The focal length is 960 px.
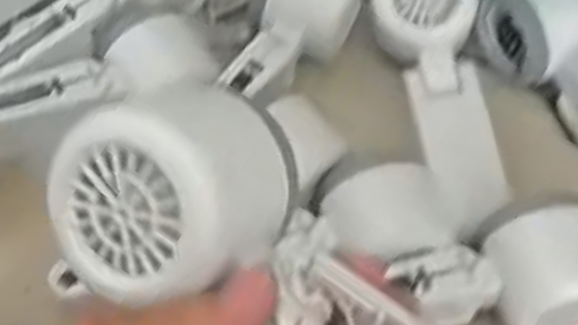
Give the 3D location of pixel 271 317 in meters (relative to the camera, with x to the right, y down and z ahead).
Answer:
(-0.005, 0.040, 0.254)

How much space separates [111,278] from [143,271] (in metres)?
0.011

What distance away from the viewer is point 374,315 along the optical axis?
0.271m

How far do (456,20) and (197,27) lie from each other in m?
0.147

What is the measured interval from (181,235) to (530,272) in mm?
258

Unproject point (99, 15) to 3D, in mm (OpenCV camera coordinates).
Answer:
(-106, -82, 525)

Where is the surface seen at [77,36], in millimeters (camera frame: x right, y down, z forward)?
(-118, -70, 520)

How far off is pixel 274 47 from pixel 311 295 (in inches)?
11.18

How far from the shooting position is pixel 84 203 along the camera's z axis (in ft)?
0.869

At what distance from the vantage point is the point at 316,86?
22.26 inches

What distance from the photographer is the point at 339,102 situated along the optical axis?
564 mm

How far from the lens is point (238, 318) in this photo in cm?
25.1

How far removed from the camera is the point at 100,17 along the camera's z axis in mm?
526

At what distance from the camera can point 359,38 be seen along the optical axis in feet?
1.932

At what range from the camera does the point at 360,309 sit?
0.270 m

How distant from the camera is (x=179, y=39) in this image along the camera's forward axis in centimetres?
54.9

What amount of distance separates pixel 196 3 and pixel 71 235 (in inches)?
12.23
